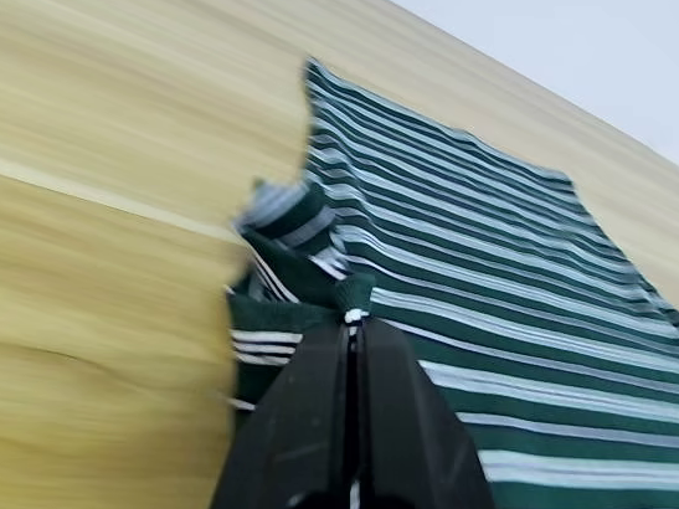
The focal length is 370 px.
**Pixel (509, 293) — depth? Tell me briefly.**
Around 205 millimetres.

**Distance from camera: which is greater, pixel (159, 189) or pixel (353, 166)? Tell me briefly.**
Pixel (353, 166) sits farther back.

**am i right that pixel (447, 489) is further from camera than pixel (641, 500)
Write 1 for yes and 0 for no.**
0

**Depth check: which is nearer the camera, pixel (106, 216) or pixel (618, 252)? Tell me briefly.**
Pixel (106, 216) is nearer.

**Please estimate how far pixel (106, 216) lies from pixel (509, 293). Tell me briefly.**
Best guess: 195 millimetres.

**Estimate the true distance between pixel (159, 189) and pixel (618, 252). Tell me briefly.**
I'd say 367 millimetres.

